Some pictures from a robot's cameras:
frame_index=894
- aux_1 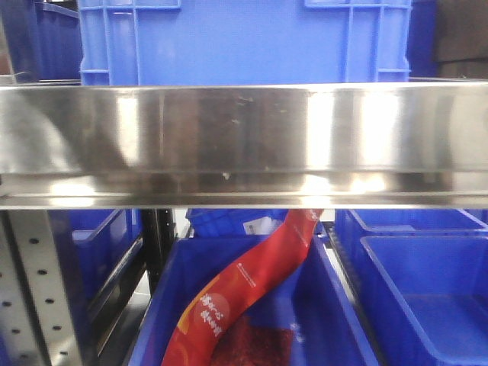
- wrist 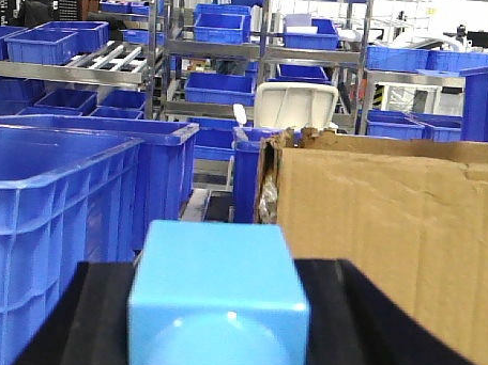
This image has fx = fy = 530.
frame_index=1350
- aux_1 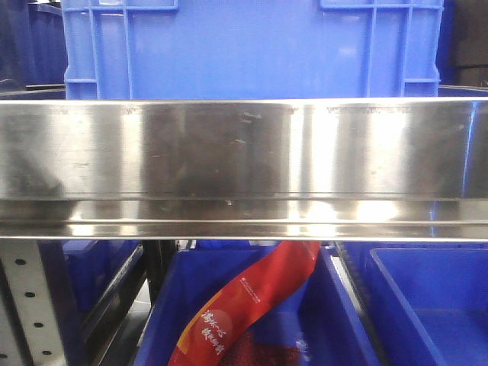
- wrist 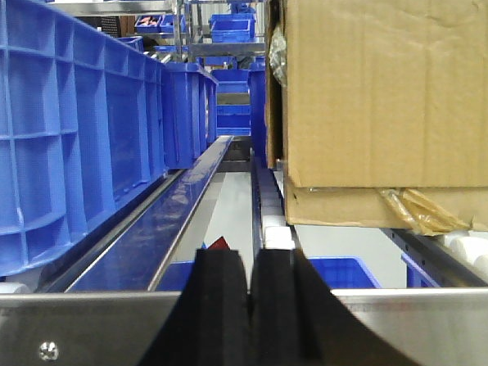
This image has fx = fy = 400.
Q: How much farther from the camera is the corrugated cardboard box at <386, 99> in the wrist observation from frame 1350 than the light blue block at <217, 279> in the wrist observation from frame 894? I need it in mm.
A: 232
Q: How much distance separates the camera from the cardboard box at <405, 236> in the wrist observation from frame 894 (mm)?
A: 417
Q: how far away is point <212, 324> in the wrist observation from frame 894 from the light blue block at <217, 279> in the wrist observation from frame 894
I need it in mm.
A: 9
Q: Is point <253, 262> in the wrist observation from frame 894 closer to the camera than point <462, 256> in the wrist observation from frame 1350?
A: yes
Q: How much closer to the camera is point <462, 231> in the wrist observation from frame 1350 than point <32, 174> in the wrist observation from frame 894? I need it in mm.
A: 366
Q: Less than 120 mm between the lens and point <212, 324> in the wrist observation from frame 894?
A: yes
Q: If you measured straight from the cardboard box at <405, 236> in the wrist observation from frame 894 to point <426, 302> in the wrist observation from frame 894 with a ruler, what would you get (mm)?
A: 53
